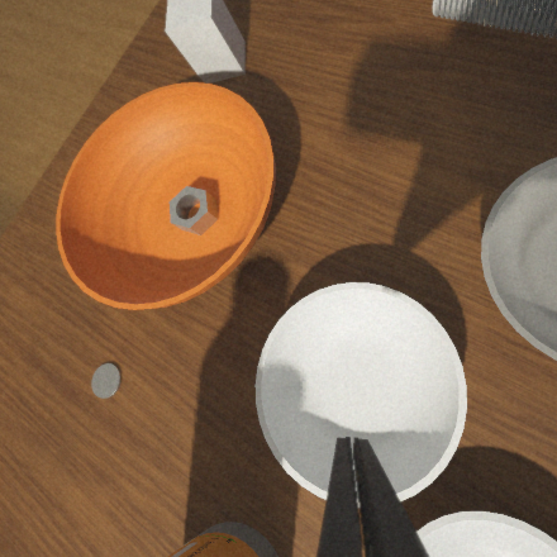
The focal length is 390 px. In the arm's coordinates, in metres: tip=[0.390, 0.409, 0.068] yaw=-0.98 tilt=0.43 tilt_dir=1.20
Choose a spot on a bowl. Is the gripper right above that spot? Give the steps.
Bowl: pixel (361, 386)
Spot straight below the gripper: (382, 417)
Gap right in the image ≈ -0.011 m
Gap up in the image ≈ 0.013 m
Image right, in the arm's axes = (cos(yaw), sin(yaw)) = (cos(-0.98), sin(-0.98)) = (0.557, -0.830)
Image up, in the arm's axes = (-sin(yaw), cos(yaw)) = (0.830, 0.557)
Move = gap right × image right + gap up × image up = -0.011 × (0.557, -0.830) + 0.013 × (0.830, 0.557) = (0.005, 0.016) m
Goal = tip + move = (0.390, 0.409) + (0.005, 0.016) = (0.395, 0.425) m
Distance to move = √(0.005² + 0.016²) = 0.017 m
Lined up (within 0.02 m)? 0.017 < 0.02, so yes
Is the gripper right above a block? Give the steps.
Block: pixel (205, 33)
Spot straight below the gripper: (382, 417)
Gap right in the image ≈ -0.109 m
Gap up in the image ≈ 0.223 m
Image right, in the arm's axes = (cos(yaw), sin(yaw)) = (cos(-0.98), sin(-0.98)) = (0.557, -0.830)
Image up, in the arm's axes = (-sin(yaw), cos(yaw)) = (0.830, 0.557)
Move = gap right × image right + gap up × image up = -0.109 × (0.557, -0.830) + 0.223 × (0.830, 0.557) = (0.124, 0.215) m
Goal = tip + move = (0.390, 0.409) + (0.124, 0.215) = (0.514, 0.624) m
Distance to move = √(0.124² + 0.215²) = 0.248 m
Lined up (within 0.02 m)? 0.248 ≥ 0.02, so no
